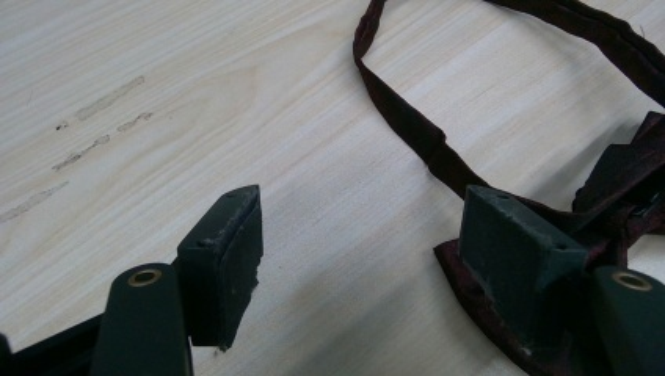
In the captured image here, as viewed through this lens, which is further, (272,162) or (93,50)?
(93,50)

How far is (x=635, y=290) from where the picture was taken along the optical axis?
6.0cm

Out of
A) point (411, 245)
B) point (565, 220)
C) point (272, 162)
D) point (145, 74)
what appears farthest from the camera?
point (145, 74)

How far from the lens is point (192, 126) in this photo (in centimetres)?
16.7

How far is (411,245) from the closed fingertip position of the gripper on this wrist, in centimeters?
3.2

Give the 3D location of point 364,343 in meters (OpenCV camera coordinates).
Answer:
(0.011, 0.055, 0.119)

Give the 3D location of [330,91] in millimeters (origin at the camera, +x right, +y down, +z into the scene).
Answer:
(-1, -48, 169)

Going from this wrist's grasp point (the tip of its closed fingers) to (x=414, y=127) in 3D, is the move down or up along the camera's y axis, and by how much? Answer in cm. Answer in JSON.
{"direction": "up", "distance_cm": 3.4}

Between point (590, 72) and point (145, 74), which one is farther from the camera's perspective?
point (145, 74)

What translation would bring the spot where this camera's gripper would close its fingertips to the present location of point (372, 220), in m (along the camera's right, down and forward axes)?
(0.006, 0.005, 0.024)

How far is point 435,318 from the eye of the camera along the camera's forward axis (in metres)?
0.120

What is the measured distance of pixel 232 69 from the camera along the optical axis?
0.180m

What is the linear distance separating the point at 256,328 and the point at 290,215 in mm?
45

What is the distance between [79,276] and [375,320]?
121 mm

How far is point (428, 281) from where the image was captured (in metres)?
0.126

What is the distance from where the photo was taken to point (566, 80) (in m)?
0.160

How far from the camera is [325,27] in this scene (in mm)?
189

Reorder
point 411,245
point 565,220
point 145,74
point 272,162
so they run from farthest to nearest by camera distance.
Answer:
point 145,74 > point 272,162 > point 411,245 > point 565,220

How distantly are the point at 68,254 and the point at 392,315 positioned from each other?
136mm

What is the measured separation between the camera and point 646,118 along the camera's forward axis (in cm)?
14.2

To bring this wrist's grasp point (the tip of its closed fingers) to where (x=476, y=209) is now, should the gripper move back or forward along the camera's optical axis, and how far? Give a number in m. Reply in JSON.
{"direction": "back", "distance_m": 0.023}

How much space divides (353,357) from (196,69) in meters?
0.161

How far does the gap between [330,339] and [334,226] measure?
42 mm

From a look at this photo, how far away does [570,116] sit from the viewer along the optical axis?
15.1cm

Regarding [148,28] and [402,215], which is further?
[148,28]

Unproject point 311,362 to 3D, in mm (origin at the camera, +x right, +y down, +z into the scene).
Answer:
(-7, 61, 118)
